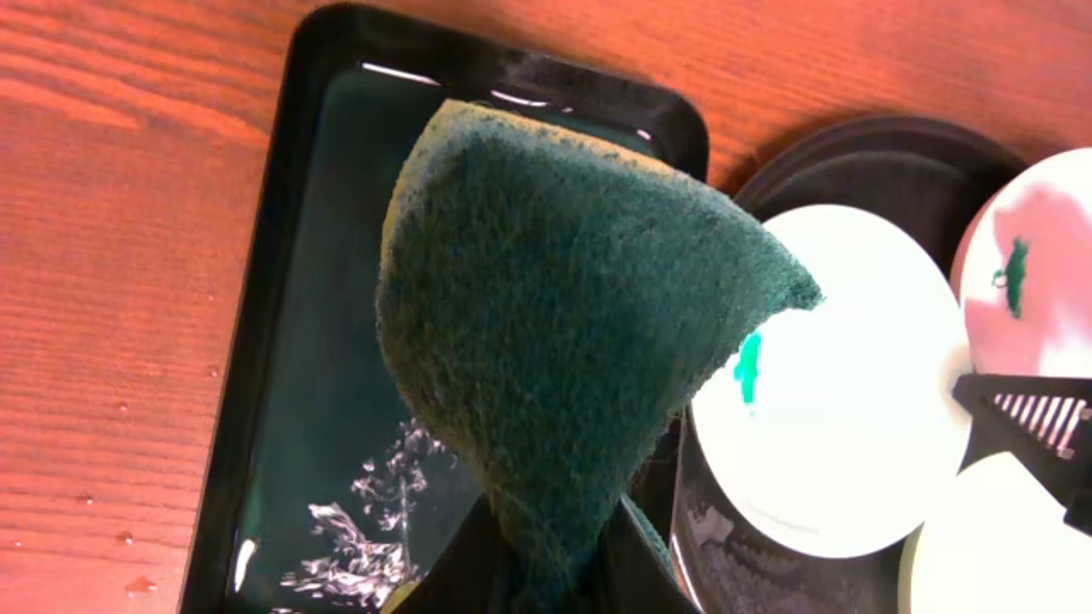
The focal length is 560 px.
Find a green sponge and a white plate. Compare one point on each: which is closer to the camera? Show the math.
Green sponge: at (582, 275), depth ≈ 7.0 cm
White plate: at (831, 454), depth ≈ 30.9 cm
Comparison: 7.0 < 30.9
Answer: green sponge
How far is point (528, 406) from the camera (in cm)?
7.1
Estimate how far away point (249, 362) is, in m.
0.227
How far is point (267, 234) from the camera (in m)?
0.226
